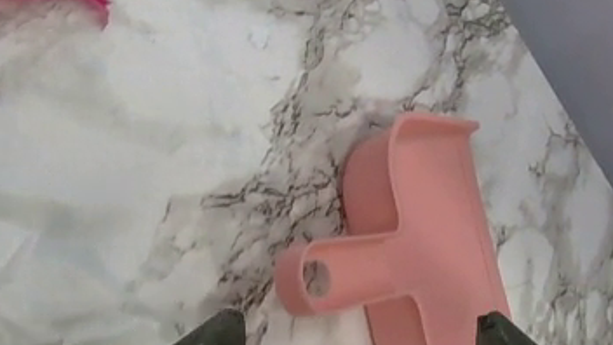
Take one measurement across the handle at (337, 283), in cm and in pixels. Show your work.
Actual size ≈ 2.6 cm
Edges: (332, 239), (340, 309)
Apparent size = √((340 − 332)² + (309 − 239)²) = 70 px
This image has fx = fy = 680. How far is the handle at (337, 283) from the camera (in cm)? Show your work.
Distance = focal length × actual size / apparent size = 680 × 2.6 / 70 = 25.3 cm
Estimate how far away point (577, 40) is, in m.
0.534
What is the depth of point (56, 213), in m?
0.216
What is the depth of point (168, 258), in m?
0.242
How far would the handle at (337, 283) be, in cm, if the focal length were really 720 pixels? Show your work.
Distance = focal length × actual size / apparent size = 720 × 2.6 / 70 = 26.7 cm
